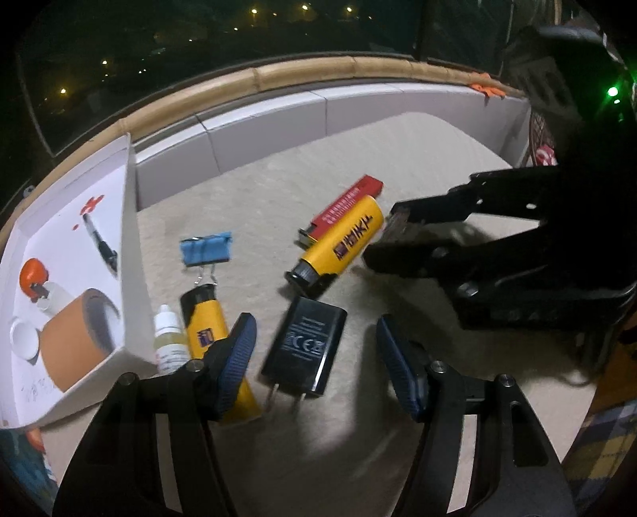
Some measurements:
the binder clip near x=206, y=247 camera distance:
15 cm
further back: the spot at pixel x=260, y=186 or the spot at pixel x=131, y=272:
The spot at pixel x=260, y=186
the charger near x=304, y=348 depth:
10 cm
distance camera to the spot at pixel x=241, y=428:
10 cm
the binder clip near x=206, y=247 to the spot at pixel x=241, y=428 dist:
11 cm
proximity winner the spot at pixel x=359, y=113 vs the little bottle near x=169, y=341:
The little bottle near x=169, y=341
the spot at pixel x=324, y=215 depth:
15 cm
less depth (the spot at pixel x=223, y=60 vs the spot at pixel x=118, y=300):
The spot at pixel x=118, y=300
